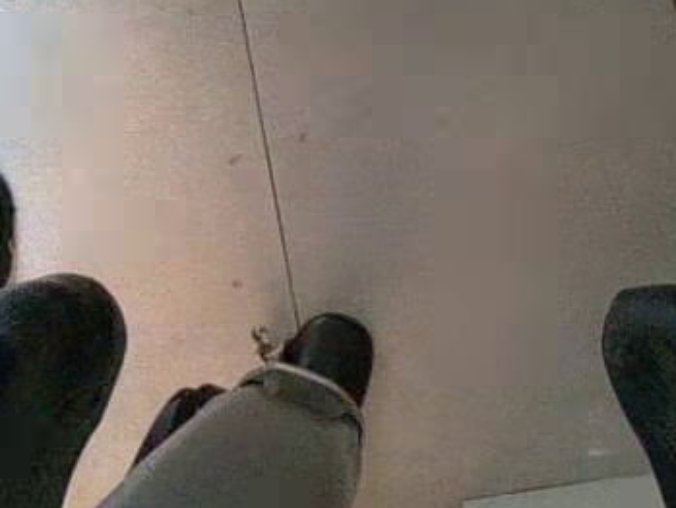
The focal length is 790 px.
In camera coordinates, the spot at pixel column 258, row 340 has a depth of 63.7cm.
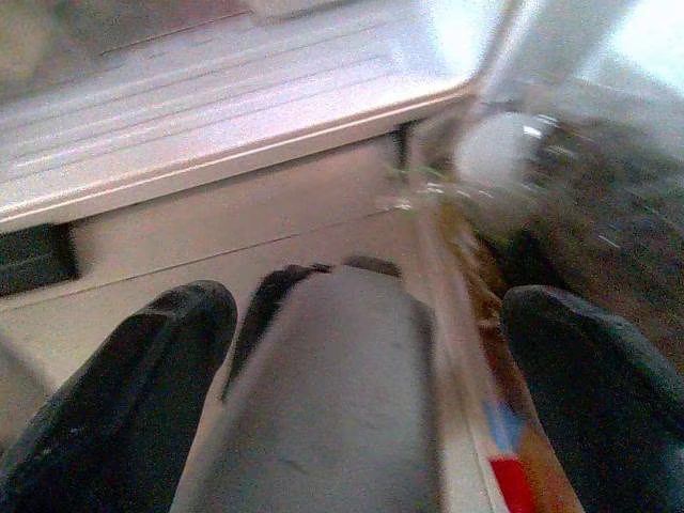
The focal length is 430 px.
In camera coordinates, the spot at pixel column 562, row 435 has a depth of 7.9cm.
